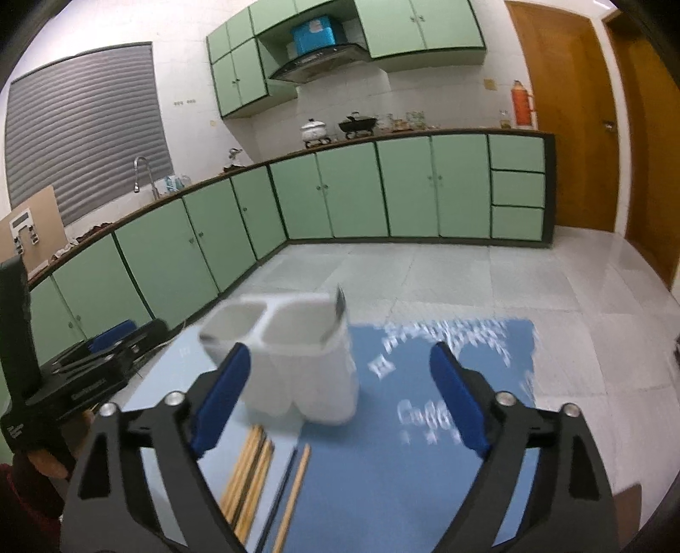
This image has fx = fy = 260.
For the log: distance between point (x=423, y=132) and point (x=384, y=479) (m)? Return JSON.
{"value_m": 1.663}

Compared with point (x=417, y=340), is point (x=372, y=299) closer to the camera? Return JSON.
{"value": false}

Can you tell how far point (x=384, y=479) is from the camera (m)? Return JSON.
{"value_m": 0.182}

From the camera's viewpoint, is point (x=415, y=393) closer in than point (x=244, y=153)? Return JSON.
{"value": true}

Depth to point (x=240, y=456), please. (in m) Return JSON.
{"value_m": 0.216}

